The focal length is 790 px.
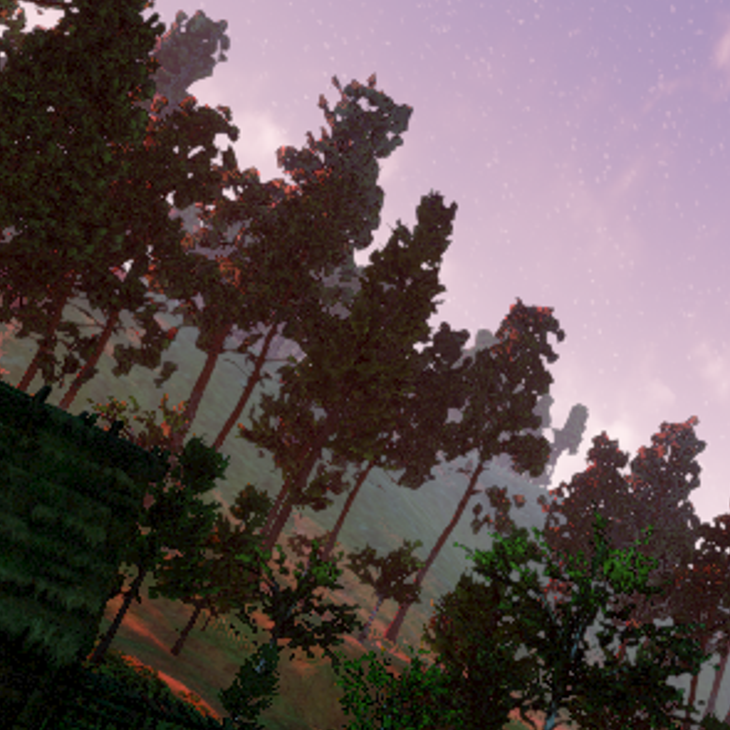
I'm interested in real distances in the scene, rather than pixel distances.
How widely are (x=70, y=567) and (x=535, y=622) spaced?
2167 cm

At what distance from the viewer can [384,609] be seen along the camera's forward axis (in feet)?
234

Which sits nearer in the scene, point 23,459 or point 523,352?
point 23,459

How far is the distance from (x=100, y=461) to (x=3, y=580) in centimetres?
451

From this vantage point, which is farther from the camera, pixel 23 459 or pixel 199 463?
pixel 199 463

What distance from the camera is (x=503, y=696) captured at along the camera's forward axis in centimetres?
3372

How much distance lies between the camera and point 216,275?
184 feet

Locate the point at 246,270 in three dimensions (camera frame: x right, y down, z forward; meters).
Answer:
(-7.78, -6.68, 58.81)

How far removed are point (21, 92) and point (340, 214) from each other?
80.0 ft

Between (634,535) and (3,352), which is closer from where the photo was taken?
(634,535)

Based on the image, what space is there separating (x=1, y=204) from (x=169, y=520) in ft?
69.5

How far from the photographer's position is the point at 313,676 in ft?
154

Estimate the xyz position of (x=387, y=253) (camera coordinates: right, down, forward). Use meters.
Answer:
(2.20, -8.68, 62.38)

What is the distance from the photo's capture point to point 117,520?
21.2 metres

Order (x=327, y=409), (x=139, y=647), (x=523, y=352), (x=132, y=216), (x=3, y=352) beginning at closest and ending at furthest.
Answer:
(x=139, y=647) → (x=132, y=216) → (x=327, y=409) → (x=523, y=352) → (x=3, y=352)

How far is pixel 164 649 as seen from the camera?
137 feet

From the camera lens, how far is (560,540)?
68.3 metres

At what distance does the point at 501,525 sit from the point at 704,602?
56.0ft

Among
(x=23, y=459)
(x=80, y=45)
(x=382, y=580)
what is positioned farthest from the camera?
(x=382, y=580)

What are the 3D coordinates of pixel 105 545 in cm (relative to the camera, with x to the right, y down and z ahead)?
(-594, 432, 2063)

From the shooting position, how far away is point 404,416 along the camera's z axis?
6277 centimetres

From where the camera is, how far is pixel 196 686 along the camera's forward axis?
38034 mm

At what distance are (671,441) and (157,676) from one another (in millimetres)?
55673
